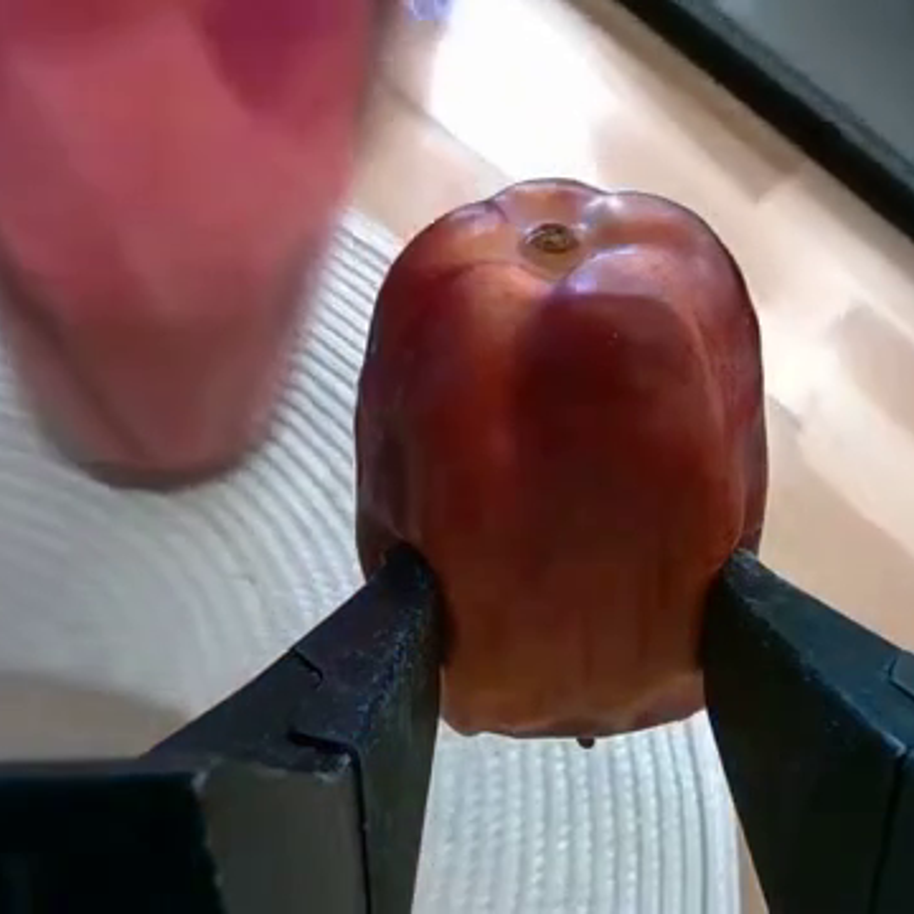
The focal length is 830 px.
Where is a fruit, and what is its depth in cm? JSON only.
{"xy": [562, 465], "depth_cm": 9.2}
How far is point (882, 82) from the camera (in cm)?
214.1
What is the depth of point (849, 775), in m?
0.066
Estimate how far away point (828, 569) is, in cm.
24.9
